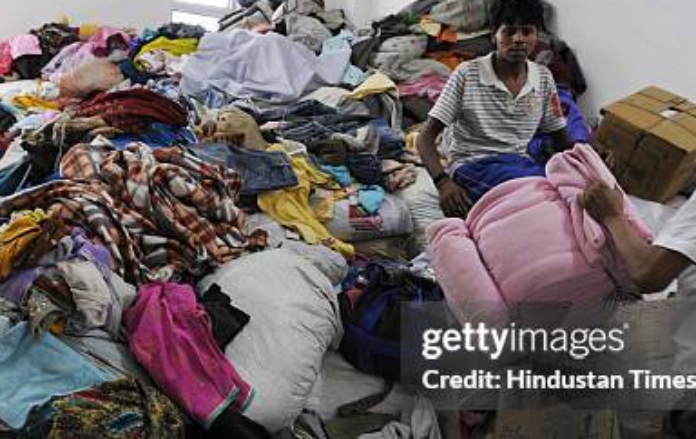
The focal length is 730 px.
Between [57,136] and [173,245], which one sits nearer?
[173,245]

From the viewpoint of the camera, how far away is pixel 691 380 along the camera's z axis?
4.93 ft

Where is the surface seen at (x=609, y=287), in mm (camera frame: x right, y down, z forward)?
(561, 147, 1611)

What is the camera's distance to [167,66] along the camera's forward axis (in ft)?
14.4

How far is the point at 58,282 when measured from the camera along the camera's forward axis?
65.1 inches

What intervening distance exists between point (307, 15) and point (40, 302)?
3.95m

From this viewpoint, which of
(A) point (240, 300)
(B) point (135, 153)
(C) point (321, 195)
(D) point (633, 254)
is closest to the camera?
(D) point (633, 254)

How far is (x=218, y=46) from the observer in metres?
4.40

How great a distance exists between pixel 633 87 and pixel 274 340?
2.65 metres

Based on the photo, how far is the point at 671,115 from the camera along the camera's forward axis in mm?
3095

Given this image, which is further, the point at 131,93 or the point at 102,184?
the point at 131,93

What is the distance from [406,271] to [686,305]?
2.98 feet

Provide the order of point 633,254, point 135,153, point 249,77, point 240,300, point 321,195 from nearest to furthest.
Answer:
point 633,254 < point 240,300 < point 135,153 < point 321,195 < point 249,77

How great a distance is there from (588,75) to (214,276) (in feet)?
8.98

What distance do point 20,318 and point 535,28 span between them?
6.28 feet

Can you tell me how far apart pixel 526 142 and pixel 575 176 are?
1.02 metres

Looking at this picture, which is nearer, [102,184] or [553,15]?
[102,184]

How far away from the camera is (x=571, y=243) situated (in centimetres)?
162

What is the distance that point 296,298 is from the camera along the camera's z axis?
77.4 inches

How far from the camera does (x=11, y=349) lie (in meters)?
1.54

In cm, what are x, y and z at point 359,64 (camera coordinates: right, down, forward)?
(7, -97, 462)

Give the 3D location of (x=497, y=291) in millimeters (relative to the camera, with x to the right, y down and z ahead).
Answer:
(339, 164, 1689)

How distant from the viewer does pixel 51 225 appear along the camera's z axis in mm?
1840
